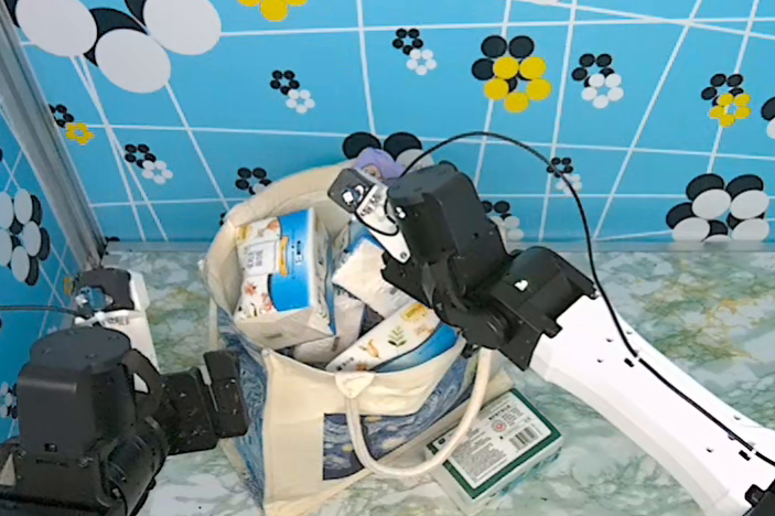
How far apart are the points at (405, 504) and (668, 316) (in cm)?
46.6
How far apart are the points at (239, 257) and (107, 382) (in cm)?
39.0
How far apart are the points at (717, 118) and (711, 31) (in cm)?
14.5
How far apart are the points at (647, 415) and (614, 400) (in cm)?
2.6
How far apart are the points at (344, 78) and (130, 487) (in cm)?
69.7
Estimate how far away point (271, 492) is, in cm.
90.0
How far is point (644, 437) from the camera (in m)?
0.570
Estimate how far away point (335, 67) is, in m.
1.049
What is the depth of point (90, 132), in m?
1.107
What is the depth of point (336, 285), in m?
0.872
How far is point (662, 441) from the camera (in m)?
0.558
